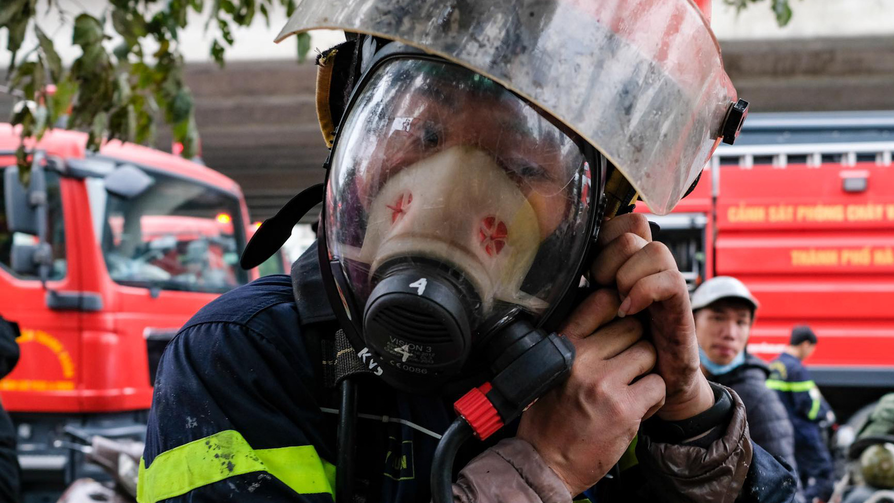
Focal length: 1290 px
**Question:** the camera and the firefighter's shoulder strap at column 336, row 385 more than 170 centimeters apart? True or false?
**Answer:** False.

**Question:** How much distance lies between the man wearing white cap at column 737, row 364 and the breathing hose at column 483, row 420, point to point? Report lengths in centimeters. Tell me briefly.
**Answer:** Straight line: 227.0 centimeters.

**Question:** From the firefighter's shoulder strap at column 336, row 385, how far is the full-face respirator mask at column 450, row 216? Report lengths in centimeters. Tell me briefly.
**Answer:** It comes to 18.0 centimeters.

